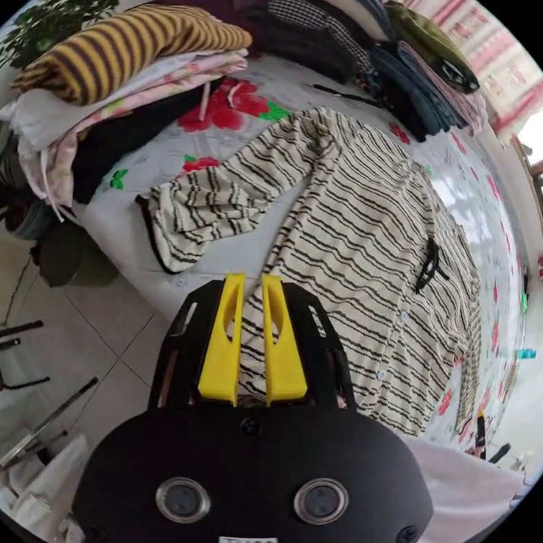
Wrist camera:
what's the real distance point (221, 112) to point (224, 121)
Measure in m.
0.026 m
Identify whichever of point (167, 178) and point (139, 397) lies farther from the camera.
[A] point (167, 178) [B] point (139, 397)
[B]
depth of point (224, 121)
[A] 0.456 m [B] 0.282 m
[B]
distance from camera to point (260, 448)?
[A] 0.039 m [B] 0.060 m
[A]
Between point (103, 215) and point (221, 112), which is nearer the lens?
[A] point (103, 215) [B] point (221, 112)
[A]
